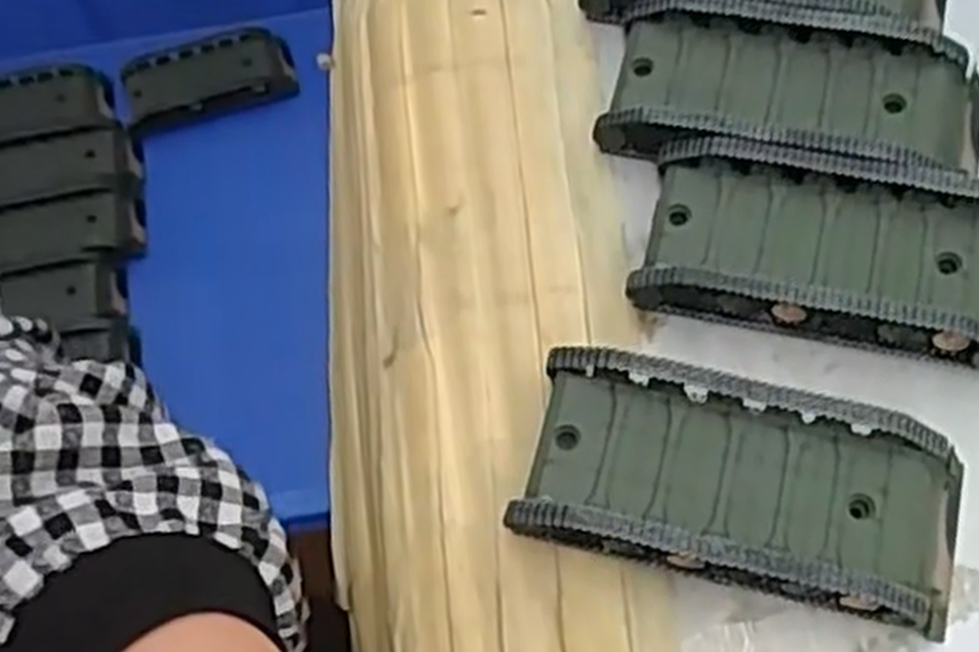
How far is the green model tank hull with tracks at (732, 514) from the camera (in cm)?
25.2
